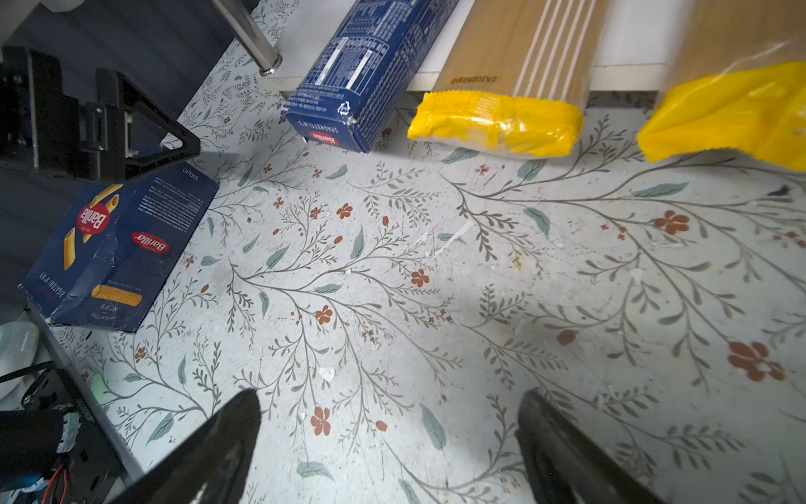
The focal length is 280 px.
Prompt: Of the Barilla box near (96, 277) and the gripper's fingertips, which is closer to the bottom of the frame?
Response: The gripper's fingertips are nearer the bottom of the frame than the Barilla box near (96, 277).

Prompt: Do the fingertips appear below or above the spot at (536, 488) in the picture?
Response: The fingertips appear above the spot at (536, 488) in the picture.

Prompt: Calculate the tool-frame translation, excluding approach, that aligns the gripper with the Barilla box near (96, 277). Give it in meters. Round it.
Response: Go 0.29 m left and 0.06 m down.

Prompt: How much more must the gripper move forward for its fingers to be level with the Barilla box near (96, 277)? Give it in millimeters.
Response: Around 174 mm forward.

